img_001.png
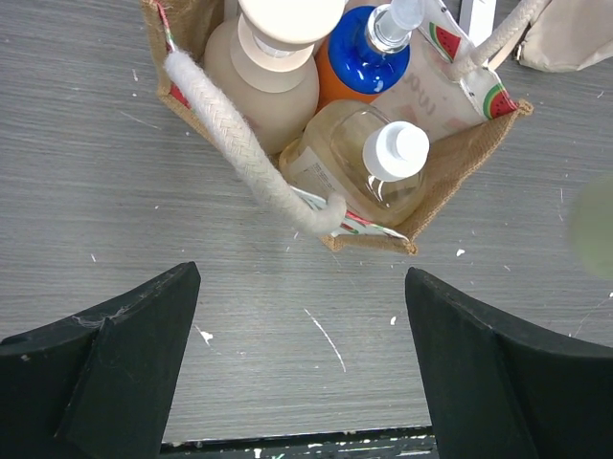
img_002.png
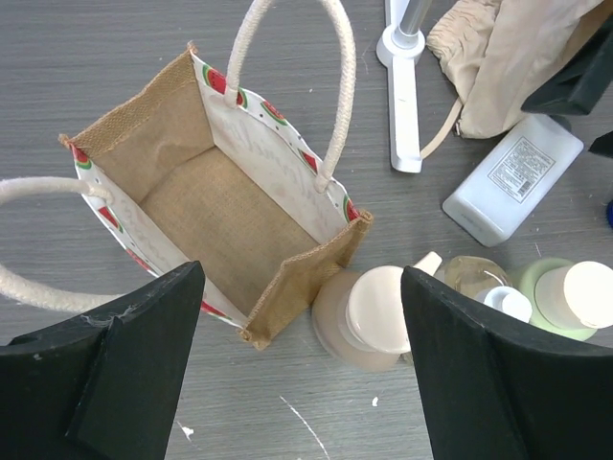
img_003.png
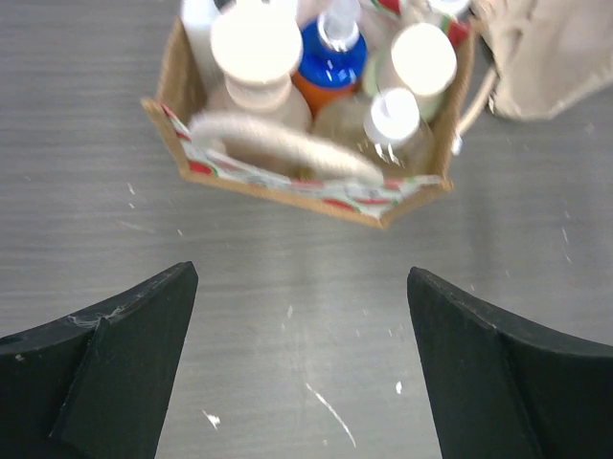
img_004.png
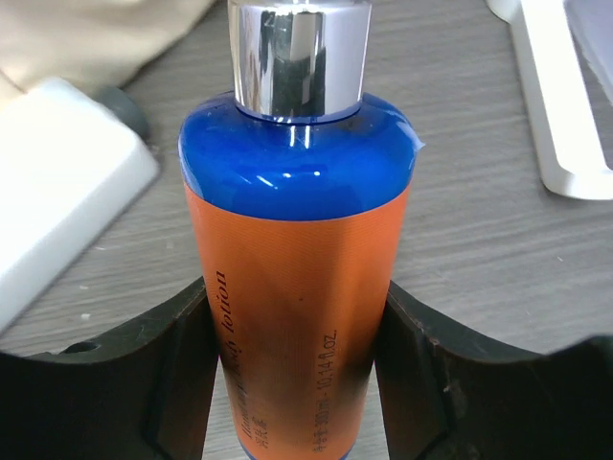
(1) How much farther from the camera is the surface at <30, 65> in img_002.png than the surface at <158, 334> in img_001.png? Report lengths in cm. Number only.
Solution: 36.8
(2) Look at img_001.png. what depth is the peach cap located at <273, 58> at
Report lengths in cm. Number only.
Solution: 19.6
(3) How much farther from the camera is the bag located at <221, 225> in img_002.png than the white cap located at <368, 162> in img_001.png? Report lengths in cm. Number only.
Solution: 22.4
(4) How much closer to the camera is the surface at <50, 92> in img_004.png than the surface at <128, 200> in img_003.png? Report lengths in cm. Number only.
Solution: 16.2
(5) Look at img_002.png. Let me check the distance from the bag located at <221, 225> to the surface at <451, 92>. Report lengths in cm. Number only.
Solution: 34.1
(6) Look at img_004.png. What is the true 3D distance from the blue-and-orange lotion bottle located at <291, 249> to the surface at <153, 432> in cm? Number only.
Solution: 4.7
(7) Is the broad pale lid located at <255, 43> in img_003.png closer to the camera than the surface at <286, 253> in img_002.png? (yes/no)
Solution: Yes
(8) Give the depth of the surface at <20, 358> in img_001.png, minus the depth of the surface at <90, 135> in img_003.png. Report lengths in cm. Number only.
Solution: -32.5
